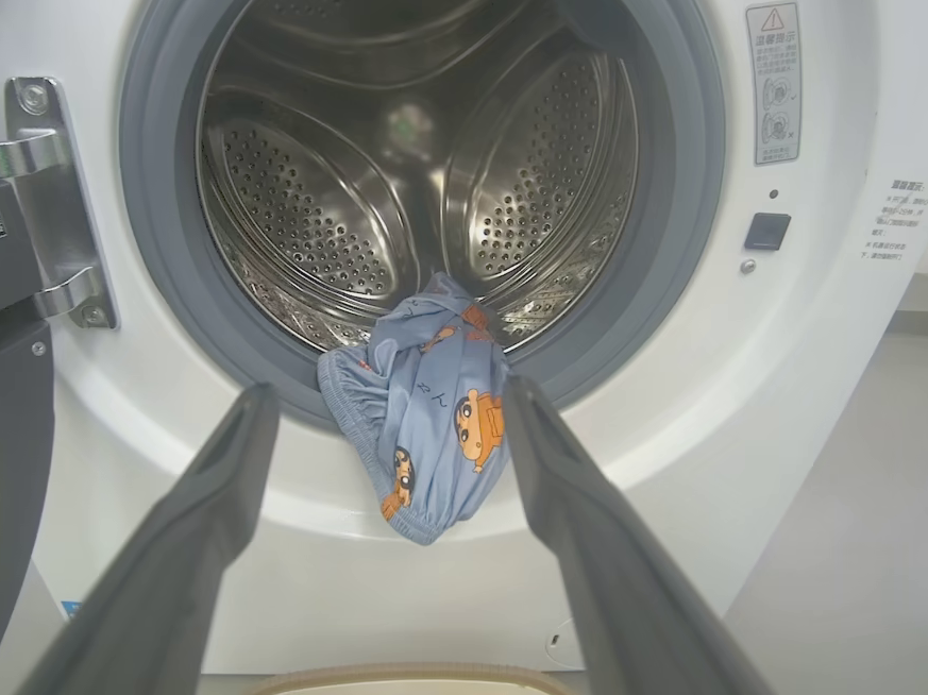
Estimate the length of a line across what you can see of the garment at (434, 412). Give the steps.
Actual size: about 15.1 cm
Edge pixels: (385, 315), (480, 503)
Apparent size = sqrt((480 - 385)^2 + (503 - 315)^2) = 211 px
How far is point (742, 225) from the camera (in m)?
0.293
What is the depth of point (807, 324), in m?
0.306
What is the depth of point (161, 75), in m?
0.245
